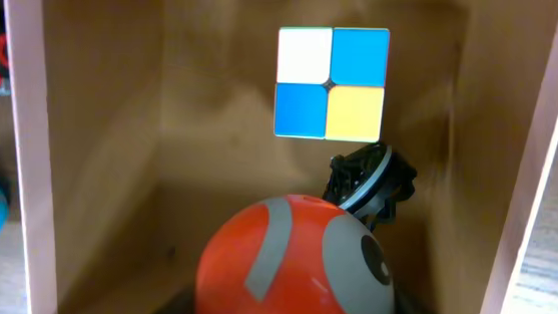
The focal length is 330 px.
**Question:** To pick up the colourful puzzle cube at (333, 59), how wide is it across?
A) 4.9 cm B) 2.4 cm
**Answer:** A) 4.9 cm

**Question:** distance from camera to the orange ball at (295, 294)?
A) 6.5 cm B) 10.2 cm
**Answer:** A) 6.5 cm

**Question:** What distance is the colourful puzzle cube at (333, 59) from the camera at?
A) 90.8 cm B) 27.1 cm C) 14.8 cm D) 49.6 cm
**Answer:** C) 14.8 cm

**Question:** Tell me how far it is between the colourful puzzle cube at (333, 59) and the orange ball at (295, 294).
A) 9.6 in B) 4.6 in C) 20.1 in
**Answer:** B) 4.6 in

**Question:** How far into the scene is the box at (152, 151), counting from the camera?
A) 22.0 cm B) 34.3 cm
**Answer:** A) 22.0 cm

